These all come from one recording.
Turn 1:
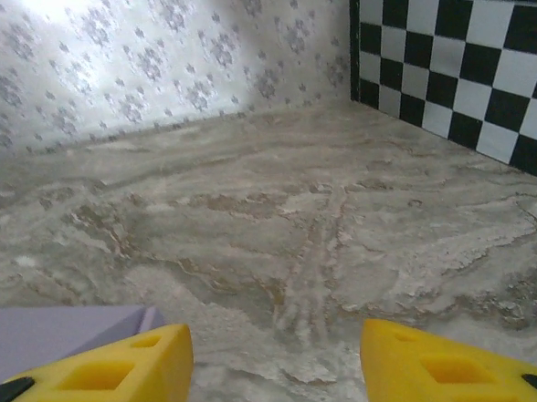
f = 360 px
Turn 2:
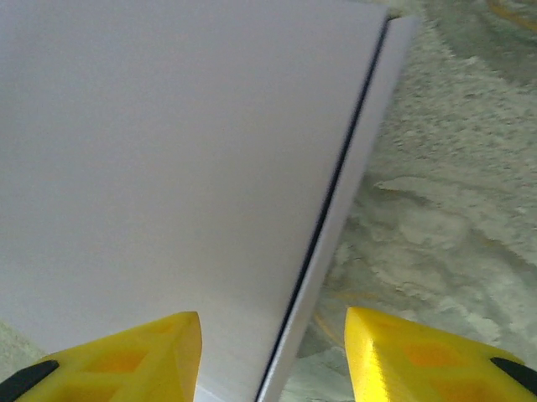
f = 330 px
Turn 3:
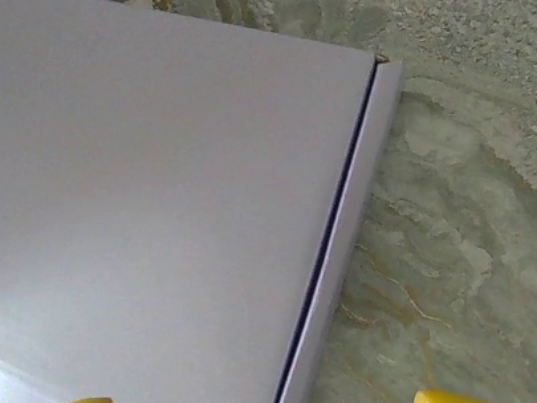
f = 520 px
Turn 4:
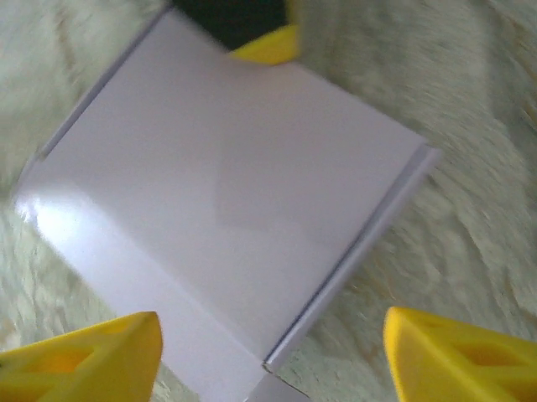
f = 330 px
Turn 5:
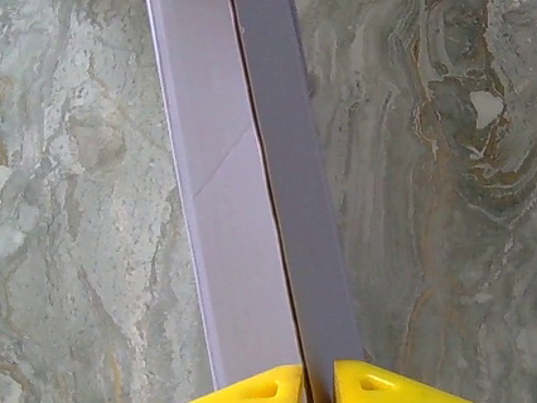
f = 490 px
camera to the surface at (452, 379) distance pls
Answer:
9.9 inches
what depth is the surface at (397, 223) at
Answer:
10.4 inches
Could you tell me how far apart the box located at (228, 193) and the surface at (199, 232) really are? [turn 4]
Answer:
1.1 inches
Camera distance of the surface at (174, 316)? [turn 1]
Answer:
12.5 inches
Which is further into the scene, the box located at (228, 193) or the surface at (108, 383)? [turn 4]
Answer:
the box located at (228, 193)
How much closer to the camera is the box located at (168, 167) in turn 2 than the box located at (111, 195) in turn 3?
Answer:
1.1 inches
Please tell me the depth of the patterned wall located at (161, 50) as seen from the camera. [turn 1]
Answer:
21.5 inches
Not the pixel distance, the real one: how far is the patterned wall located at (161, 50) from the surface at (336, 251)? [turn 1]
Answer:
16.4 inches
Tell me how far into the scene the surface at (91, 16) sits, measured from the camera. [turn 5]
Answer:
11.8 inches
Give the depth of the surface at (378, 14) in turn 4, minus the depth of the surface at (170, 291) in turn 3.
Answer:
2.4 inches
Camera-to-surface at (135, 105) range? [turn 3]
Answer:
6.9 inches
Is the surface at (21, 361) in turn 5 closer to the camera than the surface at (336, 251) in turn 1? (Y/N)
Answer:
Y
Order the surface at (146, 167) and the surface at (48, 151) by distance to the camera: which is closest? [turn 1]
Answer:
the surface at (146, 167)
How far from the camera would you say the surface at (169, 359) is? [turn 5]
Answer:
10.6 inches
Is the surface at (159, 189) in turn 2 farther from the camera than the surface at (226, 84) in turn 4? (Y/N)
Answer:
N
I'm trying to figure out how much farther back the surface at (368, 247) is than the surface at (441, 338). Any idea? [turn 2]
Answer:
2.6 inches
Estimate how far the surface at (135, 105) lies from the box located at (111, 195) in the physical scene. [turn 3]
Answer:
1.2 inches
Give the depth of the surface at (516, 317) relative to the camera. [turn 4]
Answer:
7.1 inches
